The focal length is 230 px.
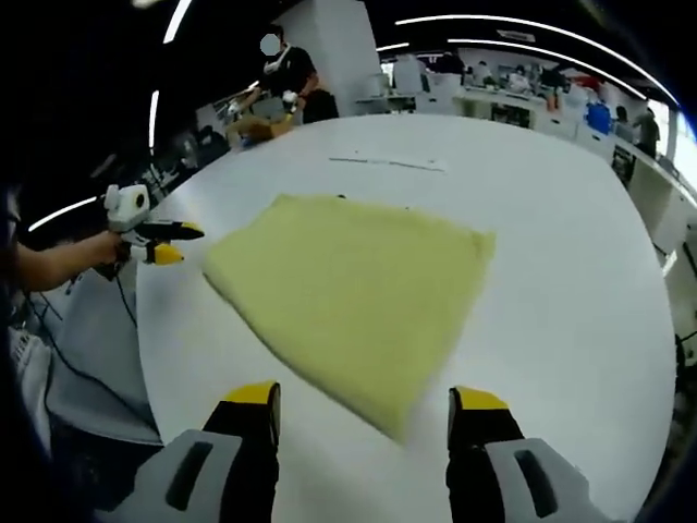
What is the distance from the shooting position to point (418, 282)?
20.8cm

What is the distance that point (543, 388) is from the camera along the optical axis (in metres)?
0.121

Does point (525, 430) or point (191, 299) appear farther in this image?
point (191, 299)

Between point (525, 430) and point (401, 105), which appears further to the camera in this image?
point (401, 105)

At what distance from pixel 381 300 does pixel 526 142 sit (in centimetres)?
66.6

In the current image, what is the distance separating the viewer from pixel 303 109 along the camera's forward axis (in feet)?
3.946

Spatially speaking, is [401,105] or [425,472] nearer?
[425,472]

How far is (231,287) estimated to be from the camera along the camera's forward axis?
0.880 feet

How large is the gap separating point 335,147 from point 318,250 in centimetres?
47.6

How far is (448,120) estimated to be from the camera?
2.179ft

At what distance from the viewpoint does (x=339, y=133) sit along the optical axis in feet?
2.410

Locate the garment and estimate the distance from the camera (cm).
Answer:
(361, 290), 21.8 cm

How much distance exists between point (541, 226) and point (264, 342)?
0.358 metres

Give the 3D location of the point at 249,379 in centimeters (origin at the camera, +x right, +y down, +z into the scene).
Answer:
(-10.1, 9.1, 17.9)

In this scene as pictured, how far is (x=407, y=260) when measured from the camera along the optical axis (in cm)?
22.9

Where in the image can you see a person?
(290, 82)

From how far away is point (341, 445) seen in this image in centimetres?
13.3

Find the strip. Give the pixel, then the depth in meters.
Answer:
(387,163), 0.429 meters

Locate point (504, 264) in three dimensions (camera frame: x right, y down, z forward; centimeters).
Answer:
(14.9, -1.6, 20.6)

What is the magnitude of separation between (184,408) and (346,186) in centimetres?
40.8
